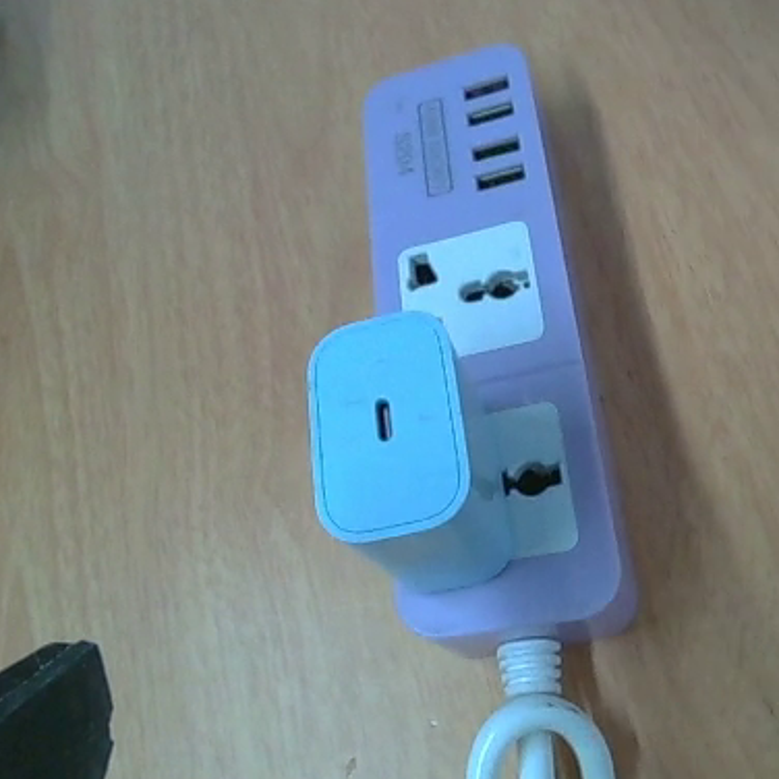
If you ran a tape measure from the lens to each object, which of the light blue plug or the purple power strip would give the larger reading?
the purple power strip
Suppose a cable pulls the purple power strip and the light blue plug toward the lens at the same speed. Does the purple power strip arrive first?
no
